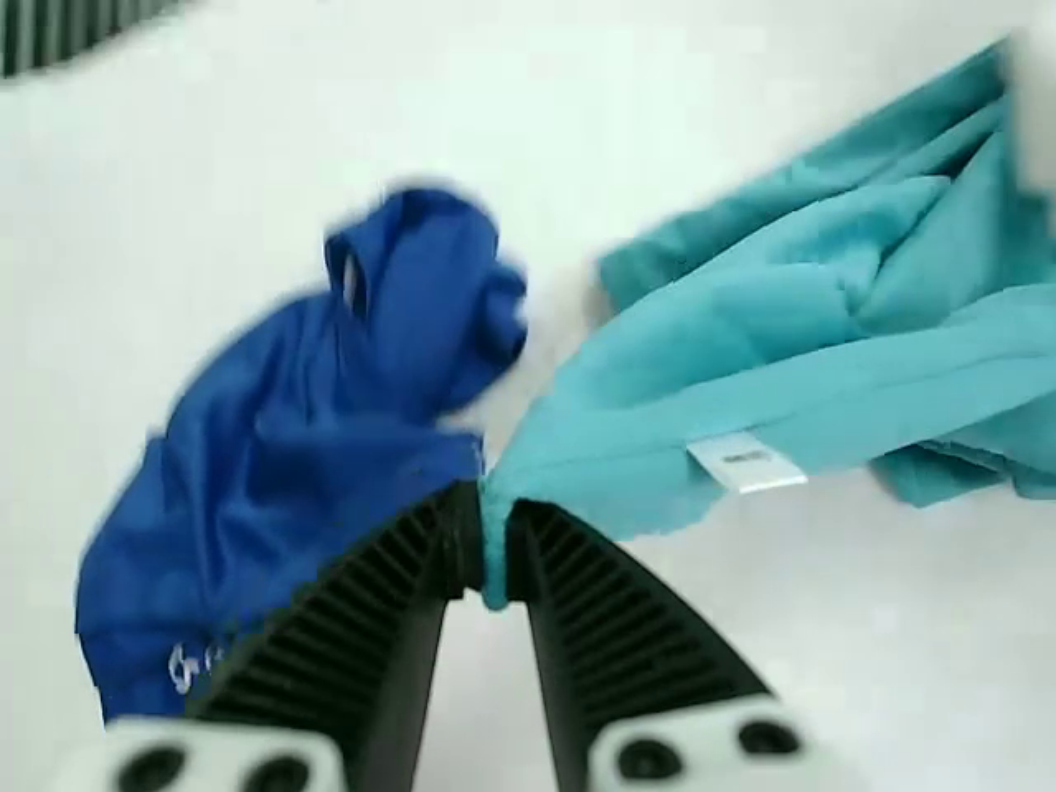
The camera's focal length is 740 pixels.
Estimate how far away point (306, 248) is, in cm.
38.4
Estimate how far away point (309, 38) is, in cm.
41.1
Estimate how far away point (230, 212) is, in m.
0.41
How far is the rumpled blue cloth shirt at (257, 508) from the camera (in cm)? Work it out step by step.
Physical size ≈ 26.1 cm
Edges: (94, 681), (497, 256)
Size in the image = √((497 - 94)² + (681 - 256)²) = 586 px
Distance from the camera = focal length × physical size / size in the image = 740 × 26.1 / 586 = 33.0 cm
